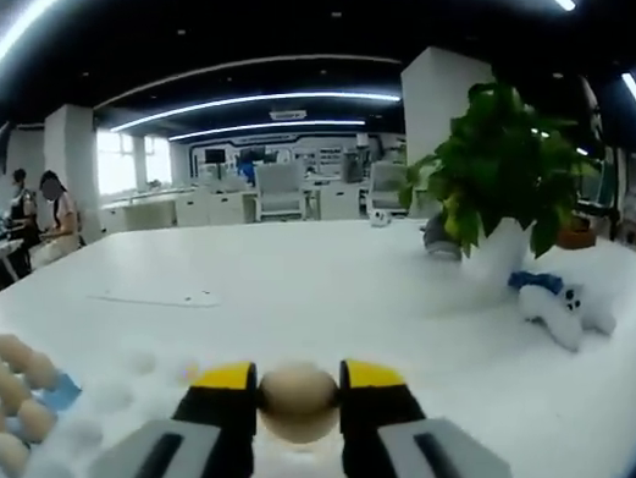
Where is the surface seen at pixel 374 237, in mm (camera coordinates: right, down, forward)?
(159, -4, 713)

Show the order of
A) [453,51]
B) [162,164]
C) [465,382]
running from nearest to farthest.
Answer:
1. [465,382]
2. [453,51]
3. [162,164]

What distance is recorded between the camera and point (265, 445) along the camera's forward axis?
0.396 ft

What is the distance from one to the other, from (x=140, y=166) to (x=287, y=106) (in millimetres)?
3799

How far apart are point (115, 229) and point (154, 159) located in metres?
3.446

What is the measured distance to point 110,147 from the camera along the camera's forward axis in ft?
12.689

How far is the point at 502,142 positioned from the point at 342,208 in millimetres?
2225

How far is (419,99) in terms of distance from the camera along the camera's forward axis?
2801mm

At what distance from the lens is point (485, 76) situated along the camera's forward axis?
7.403 feet

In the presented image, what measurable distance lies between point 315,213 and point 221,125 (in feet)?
13.918

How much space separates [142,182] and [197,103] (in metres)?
2.463

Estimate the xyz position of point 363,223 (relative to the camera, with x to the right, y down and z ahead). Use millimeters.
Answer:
(162, -57, 907)

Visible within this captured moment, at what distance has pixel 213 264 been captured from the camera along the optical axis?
20.71 inches

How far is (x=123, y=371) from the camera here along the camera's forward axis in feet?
0.637

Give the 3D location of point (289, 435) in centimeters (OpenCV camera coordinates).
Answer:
(-1.1, 8.7, 8.9)

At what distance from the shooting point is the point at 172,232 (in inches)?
33.40

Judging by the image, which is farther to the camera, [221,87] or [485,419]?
[221,87]

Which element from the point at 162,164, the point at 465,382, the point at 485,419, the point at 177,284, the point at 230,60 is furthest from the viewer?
the point at 162,164

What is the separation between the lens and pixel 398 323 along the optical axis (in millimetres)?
310

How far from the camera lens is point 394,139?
225.21 inches

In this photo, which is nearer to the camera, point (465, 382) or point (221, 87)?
point (465, 382)

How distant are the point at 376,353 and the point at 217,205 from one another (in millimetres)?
2451

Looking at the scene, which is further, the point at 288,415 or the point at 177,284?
the point at 177,284
